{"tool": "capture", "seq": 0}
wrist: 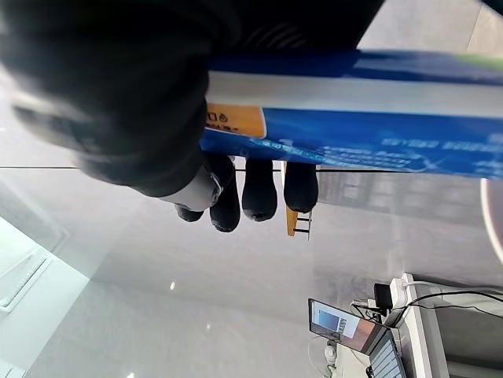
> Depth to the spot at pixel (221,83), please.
Approximately 0.08 meters
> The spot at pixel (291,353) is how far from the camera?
Approximately 1.38 meters
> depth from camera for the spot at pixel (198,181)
Approximately 0.10 meters
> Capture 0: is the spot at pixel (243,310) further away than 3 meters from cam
No
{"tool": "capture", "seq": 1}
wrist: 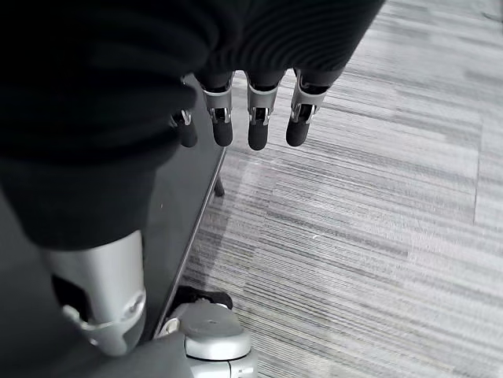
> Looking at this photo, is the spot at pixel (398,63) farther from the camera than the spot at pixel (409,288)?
Yes
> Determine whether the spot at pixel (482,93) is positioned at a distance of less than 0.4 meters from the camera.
No
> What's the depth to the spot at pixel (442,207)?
Approximately 0.58 meters
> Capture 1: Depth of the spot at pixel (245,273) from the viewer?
Approximately 0.57 meters
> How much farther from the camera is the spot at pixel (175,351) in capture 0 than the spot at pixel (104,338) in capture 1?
1.39 meters
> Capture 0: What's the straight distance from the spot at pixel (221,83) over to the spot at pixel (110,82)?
Approximately 0.03 meters
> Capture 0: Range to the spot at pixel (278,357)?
Approximately 1.38 meters
